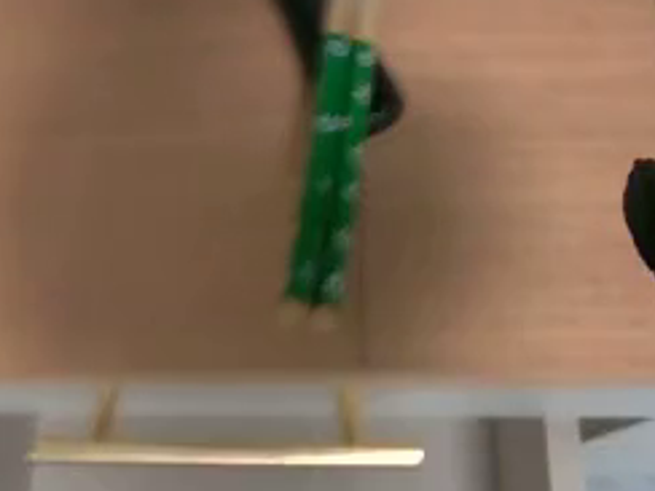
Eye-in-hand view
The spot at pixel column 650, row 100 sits 227mm from the camera.
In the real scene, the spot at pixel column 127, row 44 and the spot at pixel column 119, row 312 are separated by 74mm, point to point.
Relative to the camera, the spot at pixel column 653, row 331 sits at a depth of 211mm.
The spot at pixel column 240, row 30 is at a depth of 232mm.
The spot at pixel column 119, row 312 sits 209mm from the camera.
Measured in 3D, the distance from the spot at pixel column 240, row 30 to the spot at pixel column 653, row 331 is 126mm.
